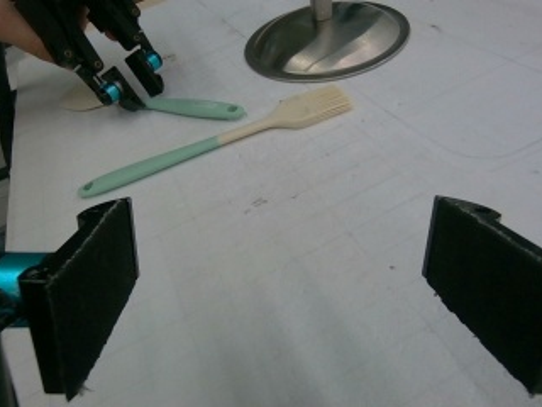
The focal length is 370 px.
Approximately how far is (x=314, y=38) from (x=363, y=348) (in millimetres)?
274

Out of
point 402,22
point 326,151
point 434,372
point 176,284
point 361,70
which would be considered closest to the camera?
point 434,372

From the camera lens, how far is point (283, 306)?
17.8 centimetres

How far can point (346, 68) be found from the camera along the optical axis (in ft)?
0.983

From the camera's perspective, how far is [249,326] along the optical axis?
173 mm

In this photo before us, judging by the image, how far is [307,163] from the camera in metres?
0.239

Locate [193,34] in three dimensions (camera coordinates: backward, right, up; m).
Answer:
(-0.404, -0.087, 0.188)

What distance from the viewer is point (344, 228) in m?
0.202

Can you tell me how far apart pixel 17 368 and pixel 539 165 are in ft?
0.964

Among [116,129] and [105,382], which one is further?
[116,129]

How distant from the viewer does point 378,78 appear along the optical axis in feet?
0.947

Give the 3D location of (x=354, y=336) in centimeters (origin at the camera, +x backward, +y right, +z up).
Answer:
(-16.3, 3.6, -5.8)

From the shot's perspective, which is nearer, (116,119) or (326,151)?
(326,151)

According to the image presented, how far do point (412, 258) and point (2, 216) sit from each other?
4.685ft

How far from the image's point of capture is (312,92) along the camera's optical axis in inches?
11.01

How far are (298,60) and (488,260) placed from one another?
0.275 m

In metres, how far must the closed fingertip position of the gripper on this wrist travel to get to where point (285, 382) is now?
0.079

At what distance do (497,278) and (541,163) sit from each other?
171mm

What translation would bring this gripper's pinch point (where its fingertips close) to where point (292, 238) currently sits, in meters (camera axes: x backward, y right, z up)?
(-0.090, 0.011, -0.011)

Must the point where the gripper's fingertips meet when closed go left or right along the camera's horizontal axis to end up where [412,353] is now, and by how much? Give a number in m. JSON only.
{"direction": "right", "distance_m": 0.058}

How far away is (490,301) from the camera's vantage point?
0.079m

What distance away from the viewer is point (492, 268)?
0.079 meters

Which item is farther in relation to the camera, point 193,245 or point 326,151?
point 326,151

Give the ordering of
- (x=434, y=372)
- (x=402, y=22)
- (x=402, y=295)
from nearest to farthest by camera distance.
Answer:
1. (x=434, y=372)
2. (x=402, y=295)
3. (x=402, y=22)

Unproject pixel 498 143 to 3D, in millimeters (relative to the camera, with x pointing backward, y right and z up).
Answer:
(-225, 132, 35)

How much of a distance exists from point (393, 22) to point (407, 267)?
246 millimetres

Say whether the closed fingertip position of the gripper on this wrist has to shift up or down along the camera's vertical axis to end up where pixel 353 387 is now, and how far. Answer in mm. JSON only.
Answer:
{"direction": "down", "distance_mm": 66}
